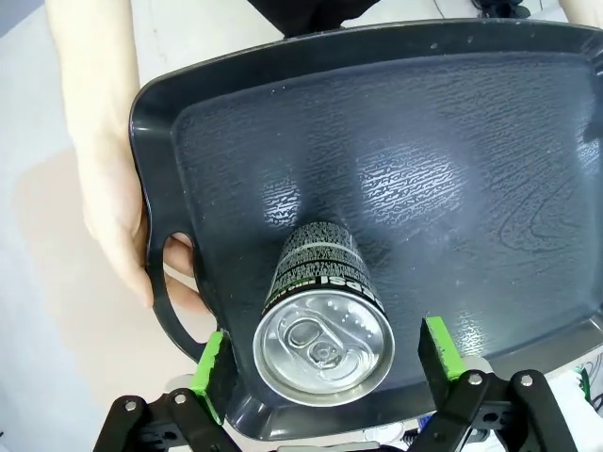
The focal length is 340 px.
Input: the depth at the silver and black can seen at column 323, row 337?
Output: 5.1in.
